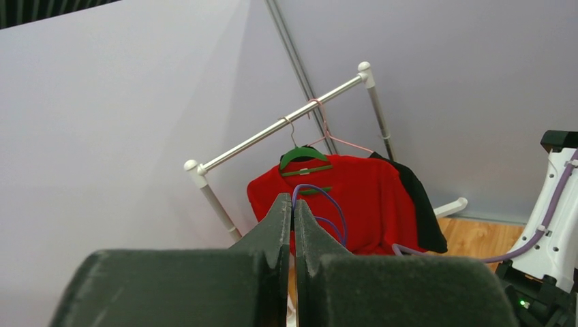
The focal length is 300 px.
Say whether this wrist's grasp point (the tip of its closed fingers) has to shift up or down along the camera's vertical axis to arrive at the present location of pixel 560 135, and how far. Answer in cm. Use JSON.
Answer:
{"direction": "up", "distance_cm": 6.1}

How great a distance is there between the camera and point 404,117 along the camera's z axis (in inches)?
36.70

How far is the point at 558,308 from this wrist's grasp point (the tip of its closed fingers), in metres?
0.398

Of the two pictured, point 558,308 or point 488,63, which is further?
point 488,63

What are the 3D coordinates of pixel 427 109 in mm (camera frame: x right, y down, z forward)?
(396, -170, 873)

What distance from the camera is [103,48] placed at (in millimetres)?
657

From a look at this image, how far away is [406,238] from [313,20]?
0.715 metres

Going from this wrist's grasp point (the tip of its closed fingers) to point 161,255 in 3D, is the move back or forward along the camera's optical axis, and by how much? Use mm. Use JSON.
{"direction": "back", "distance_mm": 115}

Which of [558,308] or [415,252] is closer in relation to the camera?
[558,308]

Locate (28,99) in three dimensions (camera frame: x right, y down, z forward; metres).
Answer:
(-0.525, -0.133, 0.576)

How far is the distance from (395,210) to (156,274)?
2.421 feet

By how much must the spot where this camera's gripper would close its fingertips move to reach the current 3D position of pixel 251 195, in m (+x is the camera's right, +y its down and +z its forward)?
(-0.121, 0.062, 0.683)

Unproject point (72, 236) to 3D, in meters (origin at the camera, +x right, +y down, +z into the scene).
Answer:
(-0.475, 0.150, 0.623)

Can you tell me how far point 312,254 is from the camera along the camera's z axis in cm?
7.8

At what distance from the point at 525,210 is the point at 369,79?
62.3cm

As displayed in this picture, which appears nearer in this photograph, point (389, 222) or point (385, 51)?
point (389, 222)

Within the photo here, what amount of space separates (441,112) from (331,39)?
0.403m

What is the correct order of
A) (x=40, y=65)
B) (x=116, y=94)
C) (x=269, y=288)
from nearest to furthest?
1. (x=269, y=288)
2. (x=40, y=65)
3. (x=116, y=94)

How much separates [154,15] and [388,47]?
2.071ft

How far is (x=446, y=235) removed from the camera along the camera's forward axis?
0.893m

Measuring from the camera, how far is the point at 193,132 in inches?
31.53

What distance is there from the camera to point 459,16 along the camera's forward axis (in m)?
0.696

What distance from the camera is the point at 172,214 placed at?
0.764 m

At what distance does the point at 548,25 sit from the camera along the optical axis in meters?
0.612

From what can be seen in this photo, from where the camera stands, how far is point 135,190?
705 mm

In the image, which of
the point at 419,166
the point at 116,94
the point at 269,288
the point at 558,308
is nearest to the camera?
the point at 269,288

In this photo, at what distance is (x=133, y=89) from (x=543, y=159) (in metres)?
1.048
